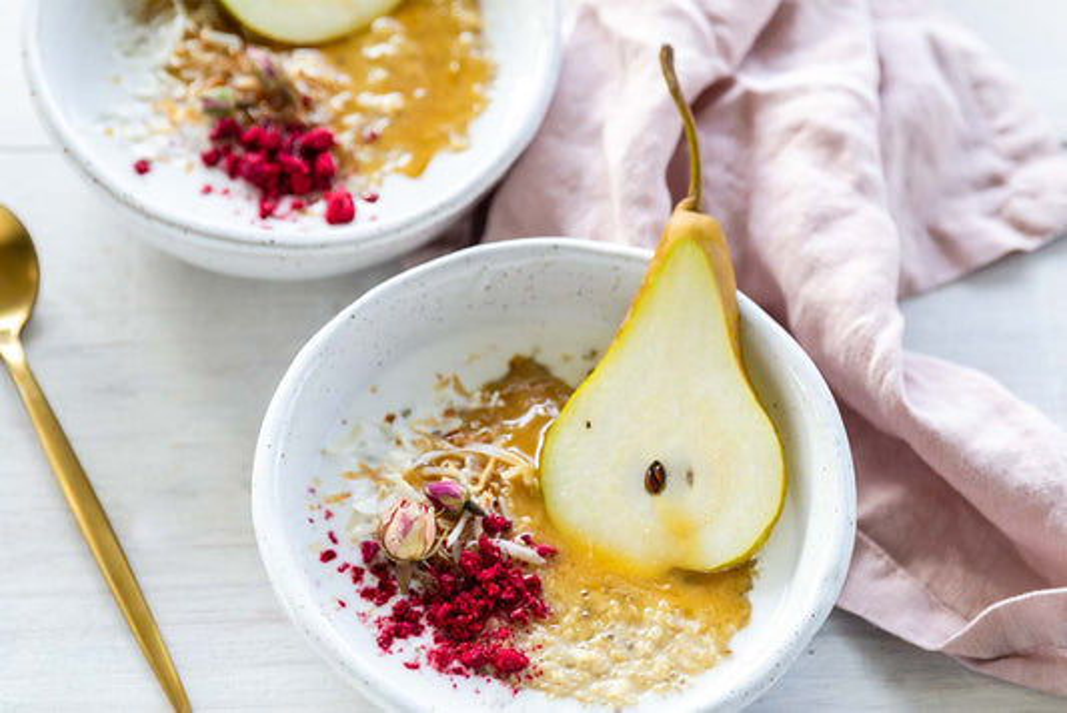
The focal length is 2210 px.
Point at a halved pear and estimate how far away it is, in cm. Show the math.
Location: (669, 421)
Edge pixels: (653, 569), (669, 57)
Size in pixels = √((669 - 653)² + (569 - 57)²) = 512 px
Physical size ≈ 12.9 cm
Distance from the camera = focal length · physical size / size in pixels = 2210 · 12.9 / 512 = 55.7 cm
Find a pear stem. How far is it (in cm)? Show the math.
Location: (685, 123)
Edge pixels: (665, 45), (699, 209)
Size in pixels = √((699 - 665)² + (209 - 45)²) = 167 px
Physical size ≈ 4.2 cm
Distance from the camera = focal length · physical size / size in pixels = 2210 · 4.2 / 167 = 55.6 cm
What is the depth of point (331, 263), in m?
0.605
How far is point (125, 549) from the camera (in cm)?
59.1
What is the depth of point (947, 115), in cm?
64.8
